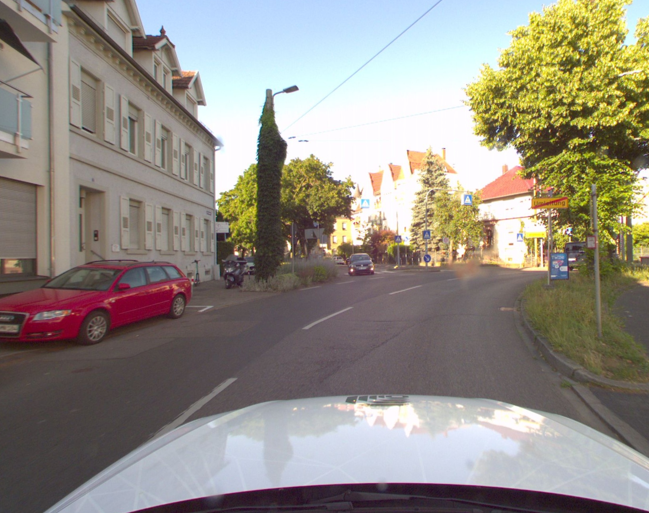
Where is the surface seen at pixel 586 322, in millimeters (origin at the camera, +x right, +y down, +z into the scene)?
(4463, 1113, 6037)

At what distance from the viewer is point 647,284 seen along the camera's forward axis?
48.9 ft

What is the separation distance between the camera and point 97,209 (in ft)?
45.2

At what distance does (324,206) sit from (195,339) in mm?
31441

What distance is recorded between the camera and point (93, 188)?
1359 centimetres

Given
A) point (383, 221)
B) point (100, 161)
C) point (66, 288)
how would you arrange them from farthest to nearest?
1. point (383, 221)
2. point (100, 161)
3. point (66, 288)

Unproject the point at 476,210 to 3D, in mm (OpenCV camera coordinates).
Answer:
(15243, -4550, 36479)

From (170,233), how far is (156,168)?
3000mm

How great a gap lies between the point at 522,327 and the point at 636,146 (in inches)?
588

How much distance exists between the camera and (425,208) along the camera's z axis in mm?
44508

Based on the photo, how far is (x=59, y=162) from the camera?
458 inches

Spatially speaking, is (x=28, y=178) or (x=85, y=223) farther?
(x=85, y=223)

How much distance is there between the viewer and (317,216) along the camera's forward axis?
38.7m

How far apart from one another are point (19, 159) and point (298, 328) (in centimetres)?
837

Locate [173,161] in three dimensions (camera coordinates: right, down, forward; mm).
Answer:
(-6986, -4487, 19304)

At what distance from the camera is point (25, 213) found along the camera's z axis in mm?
10810

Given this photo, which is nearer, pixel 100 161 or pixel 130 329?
pixel 130 329

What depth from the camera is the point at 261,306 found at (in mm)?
11101

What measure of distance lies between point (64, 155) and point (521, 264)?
32785mm

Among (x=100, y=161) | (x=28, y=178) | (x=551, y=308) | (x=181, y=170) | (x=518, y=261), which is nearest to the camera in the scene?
(x=551, y=308)

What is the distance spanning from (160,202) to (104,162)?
3.96m

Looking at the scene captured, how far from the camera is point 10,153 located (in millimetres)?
9189

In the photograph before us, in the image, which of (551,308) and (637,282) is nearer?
(551,308)
